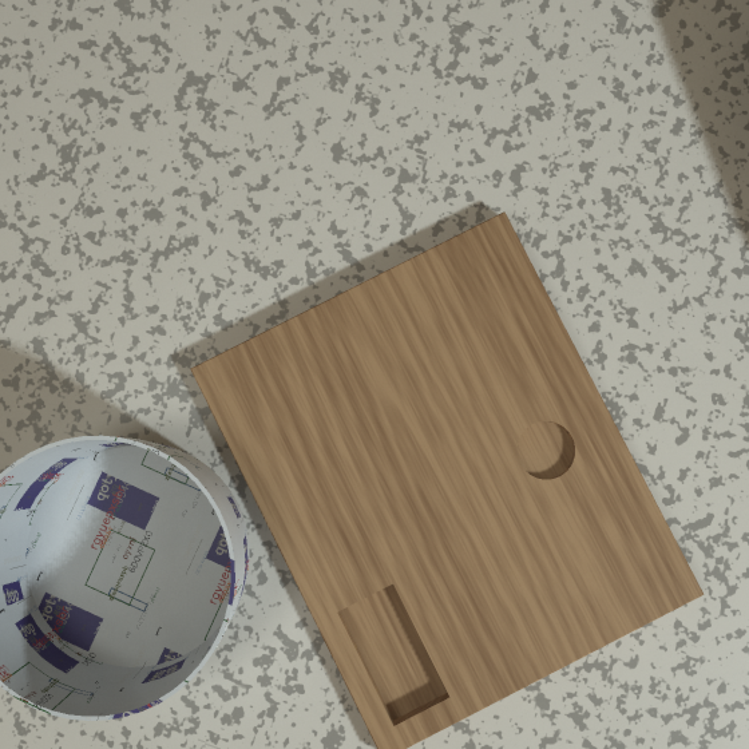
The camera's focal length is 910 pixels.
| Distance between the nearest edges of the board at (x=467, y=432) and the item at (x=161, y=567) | 0.8 cm |
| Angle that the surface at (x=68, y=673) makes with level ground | 87 deg |
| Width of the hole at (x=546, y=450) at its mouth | 2.5 cm |
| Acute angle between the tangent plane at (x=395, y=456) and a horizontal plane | 0 deg |
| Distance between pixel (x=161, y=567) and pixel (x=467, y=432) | 14.3 cm |
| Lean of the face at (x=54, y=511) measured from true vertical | 90 deg |
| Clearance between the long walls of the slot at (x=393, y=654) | 2.6 cm |
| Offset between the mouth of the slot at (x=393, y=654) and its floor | 0.8 cm |
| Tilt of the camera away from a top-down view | 4 deg |
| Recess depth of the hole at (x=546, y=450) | 0.5 cm |
